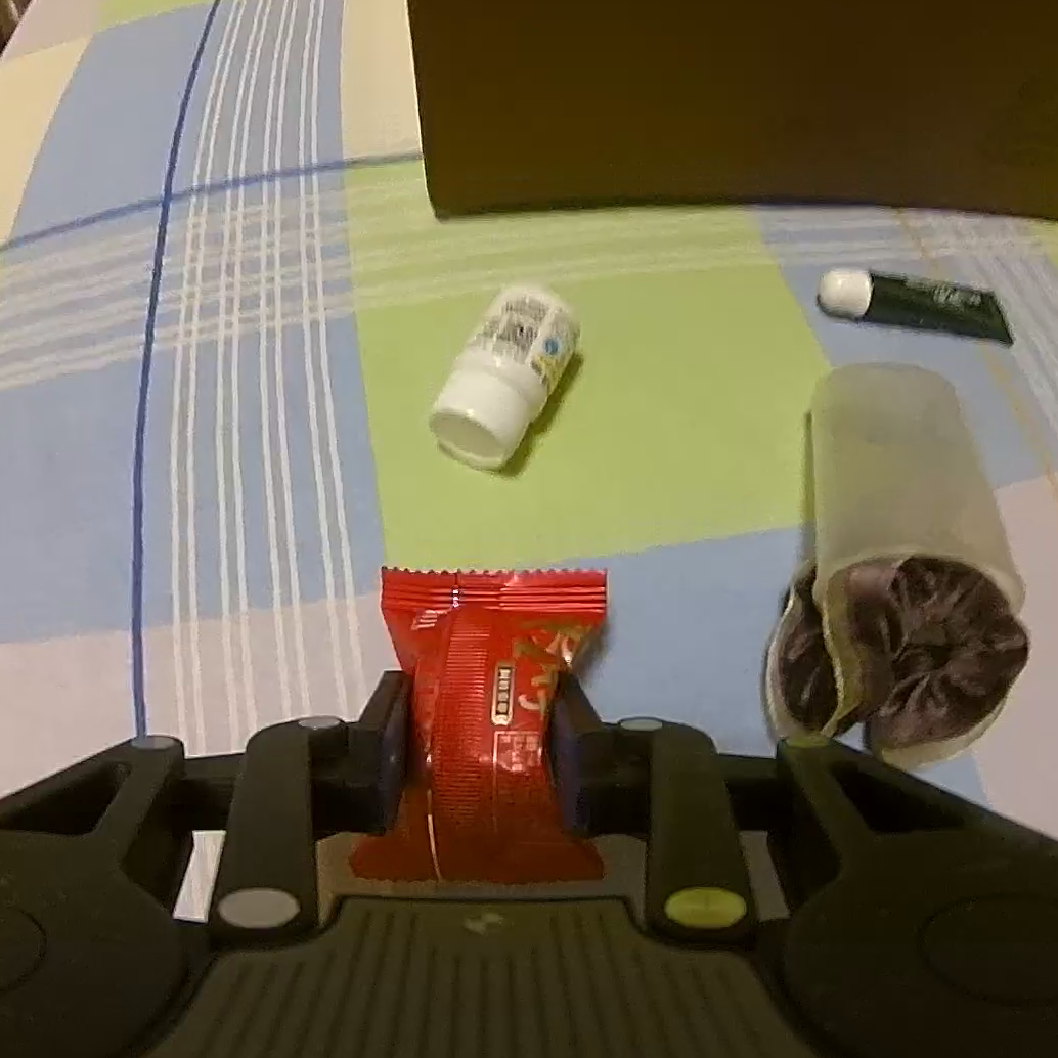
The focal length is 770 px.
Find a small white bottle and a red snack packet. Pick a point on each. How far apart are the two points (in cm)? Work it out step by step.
Small white bottle: at (524, 342), depth ≈ 19.9 cm
Red snack packet: at (484, 642), depth ≈ 14.8 cm
Offset in the image plane ≈ 7.1 cm
Depth offset = 19.9 − 14.8 = 5.1 cm
Total distance = √(offset in the image plane² + depth offset²) = √(7.1² + 5.1²) = 8.7 cm
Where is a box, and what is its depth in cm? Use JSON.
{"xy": [626, 28], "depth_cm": 18.6}
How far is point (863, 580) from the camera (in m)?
0.154
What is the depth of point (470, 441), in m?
0.201
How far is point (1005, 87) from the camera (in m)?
0.195
